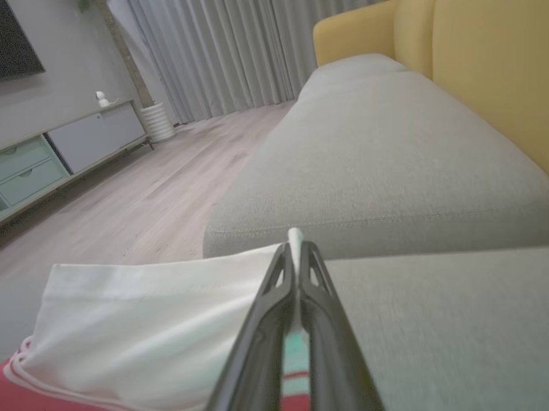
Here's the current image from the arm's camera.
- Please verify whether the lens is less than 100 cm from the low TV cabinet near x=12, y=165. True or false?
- False.
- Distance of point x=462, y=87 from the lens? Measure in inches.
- The camera is 31.3 in from point x=462, y=87.
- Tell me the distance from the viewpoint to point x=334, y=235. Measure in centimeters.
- About 40.5 cm.
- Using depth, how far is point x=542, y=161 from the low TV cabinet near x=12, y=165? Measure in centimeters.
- That's roughly 246.1 cm.
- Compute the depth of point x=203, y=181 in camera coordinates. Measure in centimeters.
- 174.9 cm, roughly.
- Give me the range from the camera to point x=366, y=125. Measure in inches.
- Estimated at 24.7 in.
